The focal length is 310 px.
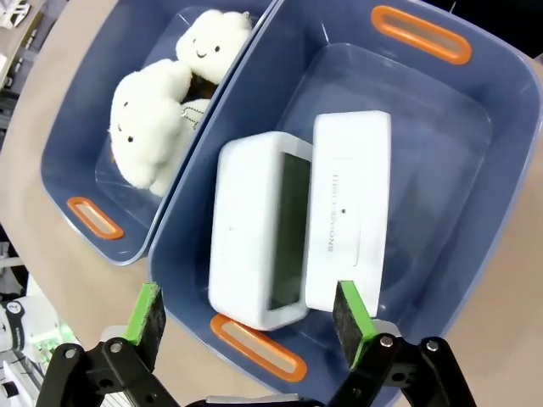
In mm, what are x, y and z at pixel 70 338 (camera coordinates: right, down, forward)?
(-493, 317, 590)

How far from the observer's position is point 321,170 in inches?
7.41

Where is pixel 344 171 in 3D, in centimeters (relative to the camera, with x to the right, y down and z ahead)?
(4.4, -2.3, 18.3)

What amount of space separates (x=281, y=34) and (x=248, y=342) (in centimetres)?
23.6

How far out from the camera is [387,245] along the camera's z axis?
0.245 m

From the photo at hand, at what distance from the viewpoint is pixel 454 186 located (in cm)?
22.6

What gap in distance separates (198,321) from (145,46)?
321mm

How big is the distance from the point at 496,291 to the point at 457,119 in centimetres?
15.7

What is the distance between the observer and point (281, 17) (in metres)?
0.197

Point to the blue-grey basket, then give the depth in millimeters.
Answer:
(474, 204), 200 millimeters

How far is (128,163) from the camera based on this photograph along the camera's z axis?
0.238 meters

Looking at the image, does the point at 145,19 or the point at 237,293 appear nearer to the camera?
the point at 237,293

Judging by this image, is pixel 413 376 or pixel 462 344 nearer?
pixel 413 376

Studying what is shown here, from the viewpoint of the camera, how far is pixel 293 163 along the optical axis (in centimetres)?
20.7

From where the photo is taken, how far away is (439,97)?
0.758ft

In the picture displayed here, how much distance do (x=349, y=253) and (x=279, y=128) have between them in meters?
0.143

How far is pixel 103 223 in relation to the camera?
0.281 m

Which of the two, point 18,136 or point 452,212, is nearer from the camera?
point 452,212
